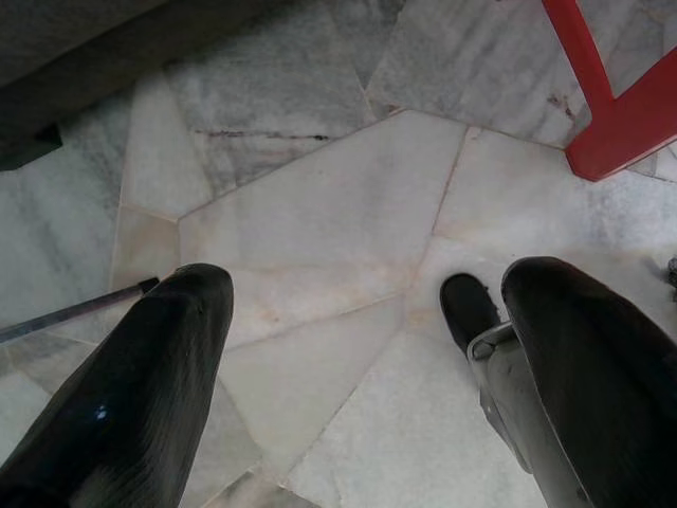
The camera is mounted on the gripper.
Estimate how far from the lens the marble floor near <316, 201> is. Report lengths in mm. The marble floor near <316, 201> sits about 668 mm away.
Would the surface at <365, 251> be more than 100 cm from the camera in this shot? no
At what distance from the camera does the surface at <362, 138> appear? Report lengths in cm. Depth: 65.1 cm.
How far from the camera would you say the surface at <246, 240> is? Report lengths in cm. Somewhere near 69.2 cm.
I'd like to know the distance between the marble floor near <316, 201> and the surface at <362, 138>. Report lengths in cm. Estimated: 11.8 cm.
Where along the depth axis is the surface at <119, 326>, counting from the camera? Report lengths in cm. I'd estimate 6.9 cm.
